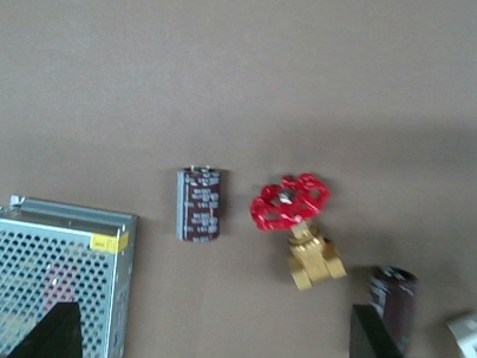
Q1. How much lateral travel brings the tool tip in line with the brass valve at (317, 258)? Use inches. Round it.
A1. Best guess: 2 inches right.

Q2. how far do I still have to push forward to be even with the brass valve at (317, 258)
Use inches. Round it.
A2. The brass valve at (317, 258) is 5 inches ahead.

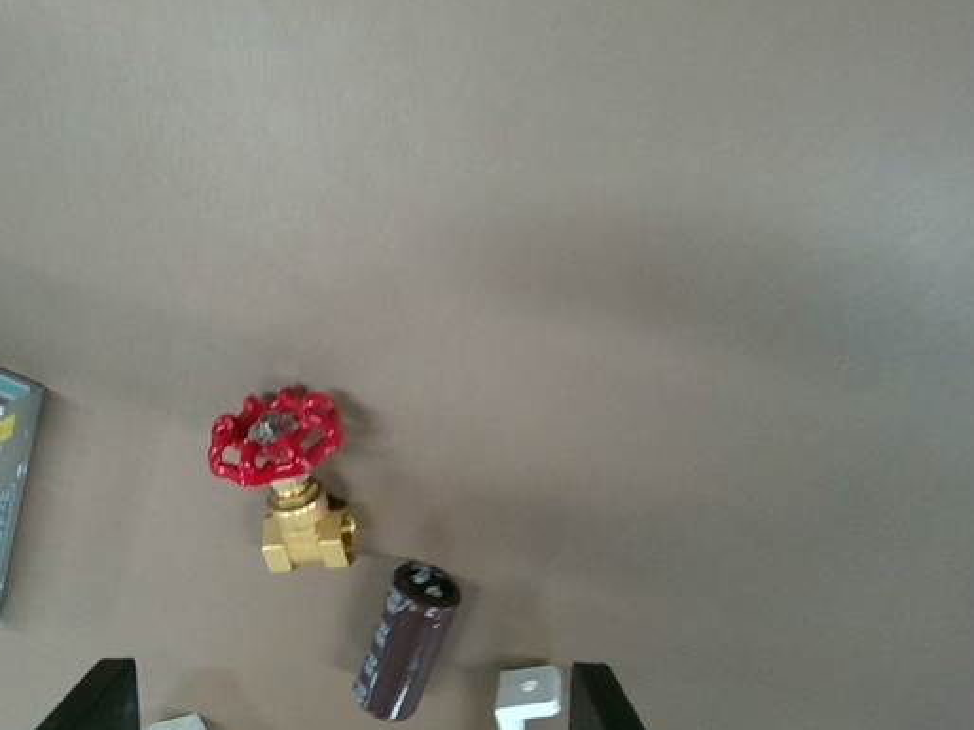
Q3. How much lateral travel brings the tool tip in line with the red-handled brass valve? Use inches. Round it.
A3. Best guess: 1 inch left.

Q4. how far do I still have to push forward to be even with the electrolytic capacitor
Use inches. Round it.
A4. The electrolytic capacitor is 5 inches ahead.

